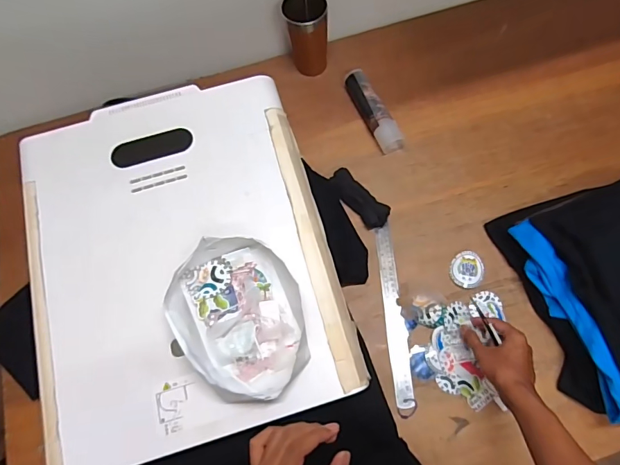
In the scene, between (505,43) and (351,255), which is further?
(505,43)

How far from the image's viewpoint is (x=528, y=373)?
569mm

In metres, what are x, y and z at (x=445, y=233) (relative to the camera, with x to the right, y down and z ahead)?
(0.244, 0.001, 0.752)

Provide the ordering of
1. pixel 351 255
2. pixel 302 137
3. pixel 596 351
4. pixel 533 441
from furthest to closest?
pixel 302 137 > pixel 351 255 > pixel 596 351 > pixel 533 441

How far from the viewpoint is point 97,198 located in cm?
64.7

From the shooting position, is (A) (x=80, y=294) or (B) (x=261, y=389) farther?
(A) (x=80, y=294)

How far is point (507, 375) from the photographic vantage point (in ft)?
1.806

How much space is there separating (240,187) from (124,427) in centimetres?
34.5

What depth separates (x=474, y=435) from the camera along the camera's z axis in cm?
64.4

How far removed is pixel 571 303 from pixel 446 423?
0.880ft

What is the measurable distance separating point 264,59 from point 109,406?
2.381 feet

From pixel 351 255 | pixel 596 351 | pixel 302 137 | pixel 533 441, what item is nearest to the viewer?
pixel 533 441

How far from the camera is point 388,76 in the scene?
90.5 centimetres

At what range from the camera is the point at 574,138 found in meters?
0.790

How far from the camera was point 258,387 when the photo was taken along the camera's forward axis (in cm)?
49.7

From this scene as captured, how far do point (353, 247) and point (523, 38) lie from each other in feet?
1.935

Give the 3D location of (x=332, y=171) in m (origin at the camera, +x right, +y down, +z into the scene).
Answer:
(0.043, -0.114, 0.795)

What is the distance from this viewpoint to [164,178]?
0.651m

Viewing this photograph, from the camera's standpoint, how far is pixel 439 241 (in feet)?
2.450

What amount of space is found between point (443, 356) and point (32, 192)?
0.681 meters

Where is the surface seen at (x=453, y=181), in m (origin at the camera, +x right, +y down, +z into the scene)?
(0.269, -0.096, 0.784)

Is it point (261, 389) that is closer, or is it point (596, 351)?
point (261, 389)

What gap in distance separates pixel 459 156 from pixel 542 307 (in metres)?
0.316
